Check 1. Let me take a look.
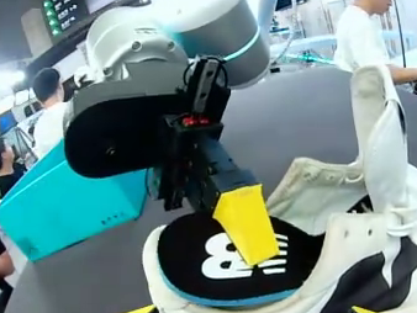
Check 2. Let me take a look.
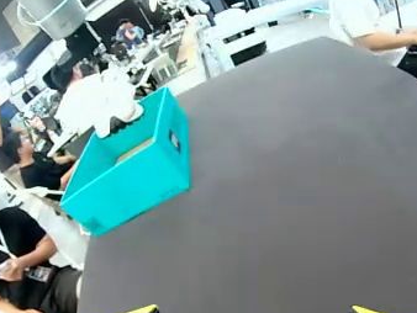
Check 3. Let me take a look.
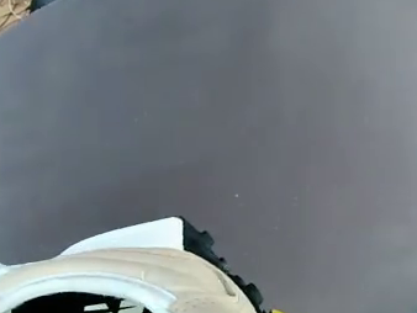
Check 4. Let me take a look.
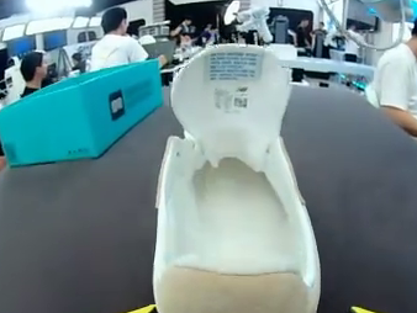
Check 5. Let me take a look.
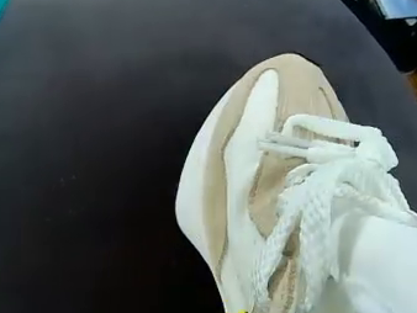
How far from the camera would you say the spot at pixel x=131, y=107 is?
The camera is 23.4 cm from the spot at pixel x=131, y=107.
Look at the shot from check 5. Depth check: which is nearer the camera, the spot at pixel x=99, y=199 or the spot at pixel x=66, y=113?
the spot at pixel x=99, y=199
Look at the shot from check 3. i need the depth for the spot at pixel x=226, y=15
30.5 cm, roughly.
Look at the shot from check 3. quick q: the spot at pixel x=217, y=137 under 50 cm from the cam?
yes
